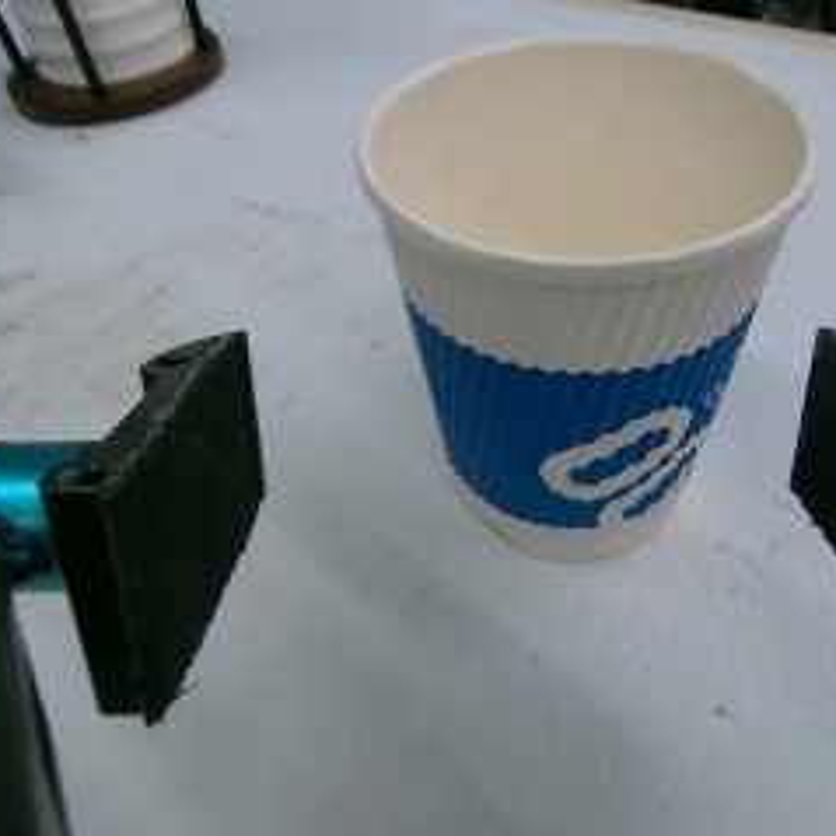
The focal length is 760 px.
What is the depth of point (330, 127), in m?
0.34
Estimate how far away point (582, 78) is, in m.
0.15
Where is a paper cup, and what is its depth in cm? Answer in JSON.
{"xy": [589, 166], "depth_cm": 16.1}
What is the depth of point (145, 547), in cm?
7.6
